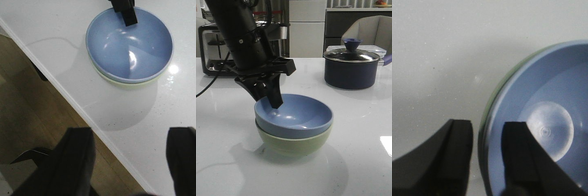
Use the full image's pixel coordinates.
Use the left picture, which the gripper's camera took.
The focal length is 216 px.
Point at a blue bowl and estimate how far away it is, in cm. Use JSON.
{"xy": [128, 44], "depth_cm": 38.8}
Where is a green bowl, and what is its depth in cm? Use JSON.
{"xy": [138, 84], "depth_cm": 31.9}
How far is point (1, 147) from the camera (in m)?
1.065
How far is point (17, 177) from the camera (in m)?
0.696
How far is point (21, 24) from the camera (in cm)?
42.9
